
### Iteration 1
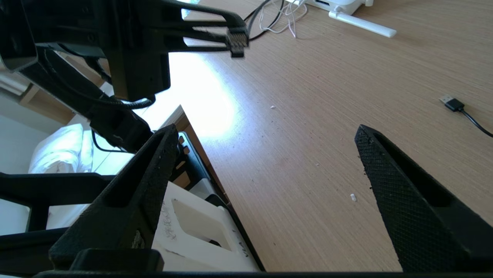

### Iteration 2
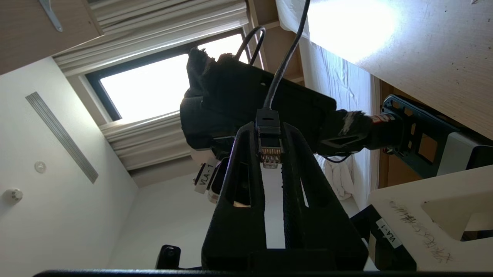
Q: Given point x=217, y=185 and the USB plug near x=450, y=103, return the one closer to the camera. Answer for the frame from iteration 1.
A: the USB plug near x=450, y=103
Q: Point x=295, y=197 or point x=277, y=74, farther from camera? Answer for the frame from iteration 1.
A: point x=277, y=74

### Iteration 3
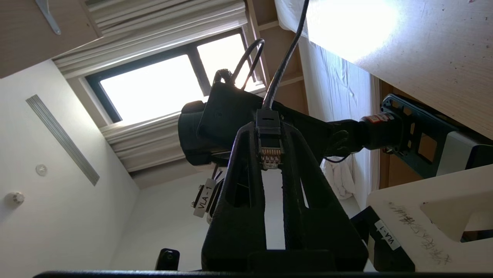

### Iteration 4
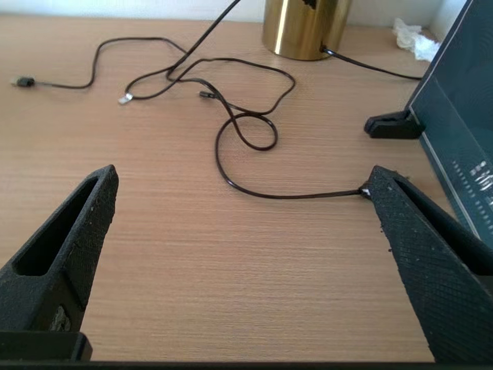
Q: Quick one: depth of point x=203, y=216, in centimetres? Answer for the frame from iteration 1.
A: 40.9 cm
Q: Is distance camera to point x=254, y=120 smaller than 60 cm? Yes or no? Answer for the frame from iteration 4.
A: yes

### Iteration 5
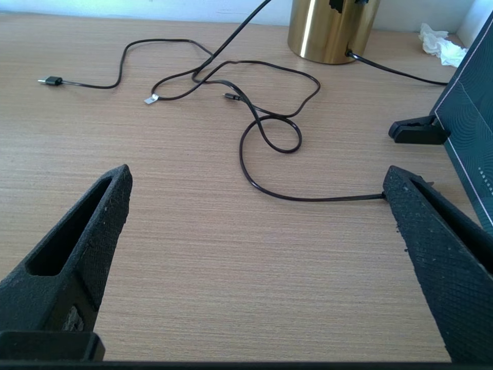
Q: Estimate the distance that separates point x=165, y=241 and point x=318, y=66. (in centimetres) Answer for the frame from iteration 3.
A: 217.7 cm
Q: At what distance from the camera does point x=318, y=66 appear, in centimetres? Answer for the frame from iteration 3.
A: 199.7 cm
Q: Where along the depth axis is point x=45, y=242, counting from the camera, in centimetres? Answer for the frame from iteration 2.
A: 185.6 cm
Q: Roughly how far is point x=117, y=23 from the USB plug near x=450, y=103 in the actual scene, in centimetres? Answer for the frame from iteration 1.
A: 39.9 cm
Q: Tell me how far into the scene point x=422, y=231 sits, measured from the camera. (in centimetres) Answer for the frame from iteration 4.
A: 9.5 cm
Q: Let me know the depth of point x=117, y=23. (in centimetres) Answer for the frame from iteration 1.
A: 16.6 cm
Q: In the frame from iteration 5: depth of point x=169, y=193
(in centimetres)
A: 34.0 cm
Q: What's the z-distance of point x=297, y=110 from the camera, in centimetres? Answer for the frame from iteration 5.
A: 41.6 cm
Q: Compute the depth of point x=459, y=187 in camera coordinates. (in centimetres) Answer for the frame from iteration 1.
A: 30.0 cm
